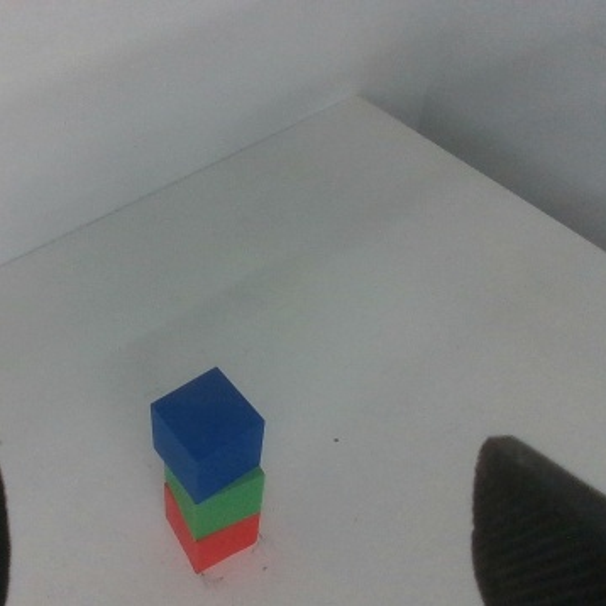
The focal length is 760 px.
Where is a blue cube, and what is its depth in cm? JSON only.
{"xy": [205, 420], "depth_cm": 45.0}
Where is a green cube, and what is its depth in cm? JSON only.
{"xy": [209, 515], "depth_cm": 49.1}
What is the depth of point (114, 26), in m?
0.658
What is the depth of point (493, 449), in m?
0.109
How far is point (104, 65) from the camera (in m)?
0.677
